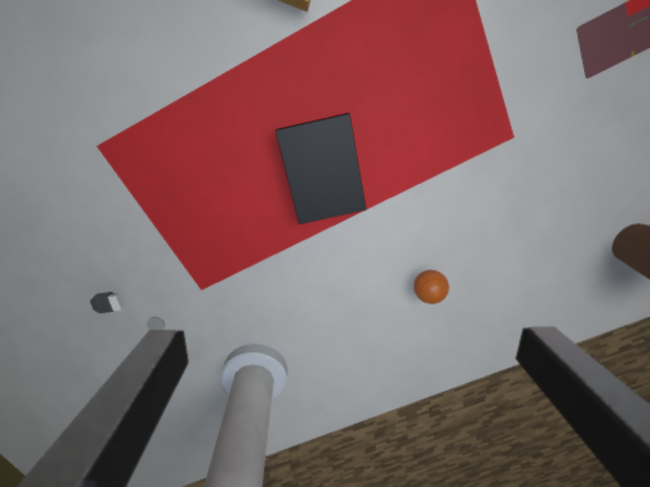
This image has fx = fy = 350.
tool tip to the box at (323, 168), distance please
0.297 m
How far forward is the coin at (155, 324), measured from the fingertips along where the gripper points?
0.328 m
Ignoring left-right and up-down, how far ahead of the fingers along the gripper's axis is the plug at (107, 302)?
0.313 m
